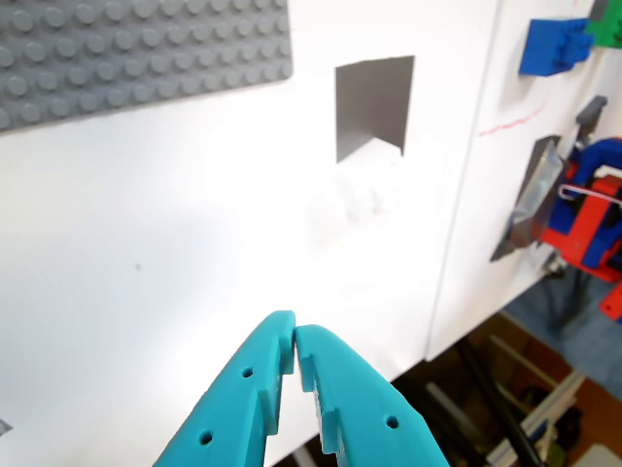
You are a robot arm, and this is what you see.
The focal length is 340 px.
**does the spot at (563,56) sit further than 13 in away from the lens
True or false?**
false

